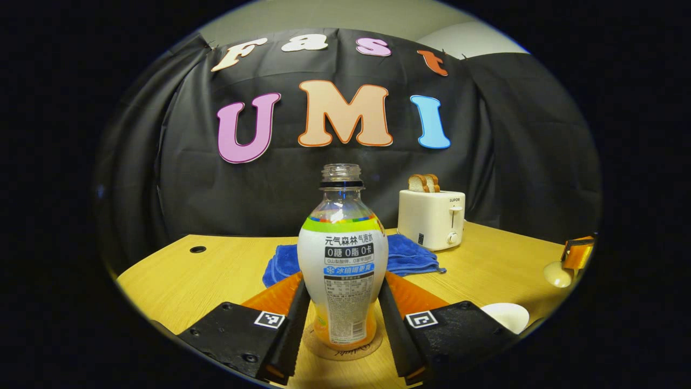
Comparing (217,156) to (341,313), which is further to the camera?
(217,156)

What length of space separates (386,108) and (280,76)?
486 mm

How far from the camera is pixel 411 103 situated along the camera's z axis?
2.096 ft

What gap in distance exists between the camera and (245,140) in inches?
21.21

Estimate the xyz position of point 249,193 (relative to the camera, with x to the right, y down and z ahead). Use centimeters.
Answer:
(-34.4, -1.5, 55.6)

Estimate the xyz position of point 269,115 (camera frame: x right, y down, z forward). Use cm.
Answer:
(-28.2, -34.4, 53.7)

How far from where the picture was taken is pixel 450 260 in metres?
0.31

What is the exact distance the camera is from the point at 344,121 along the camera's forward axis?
59.0 cm

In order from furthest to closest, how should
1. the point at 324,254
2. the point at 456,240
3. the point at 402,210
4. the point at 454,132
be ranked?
the point at 454,132 → the point at 402,210 → the point at 456,240 → the point at 324,254

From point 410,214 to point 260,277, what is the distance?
15.62 inches

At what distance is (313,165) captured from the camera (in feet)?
1.93

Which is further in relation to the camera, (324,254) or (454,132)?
(454,132)

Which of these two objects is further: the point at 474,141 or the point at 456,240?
the point at 474,141

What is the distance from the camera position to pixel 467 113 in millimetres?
636

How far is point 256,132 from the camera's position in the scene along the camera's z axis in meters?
0.54

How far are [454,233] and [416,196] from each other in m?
0.15

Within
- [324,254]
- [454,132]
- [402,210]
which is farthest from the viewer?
[454,132]

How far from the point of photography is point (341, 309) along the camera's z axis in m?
0.10

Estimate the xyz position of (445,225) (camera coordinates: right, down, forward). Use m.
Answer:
(0.238, 0.075, 0.355)

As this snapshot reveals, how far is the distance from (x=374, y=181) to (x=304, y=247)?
22.38 inches

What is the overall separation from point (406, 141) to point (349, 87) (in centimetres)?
35.7

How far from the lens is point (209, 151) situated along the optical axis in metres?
0.50

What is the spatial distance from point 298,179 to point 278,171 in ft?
0.26
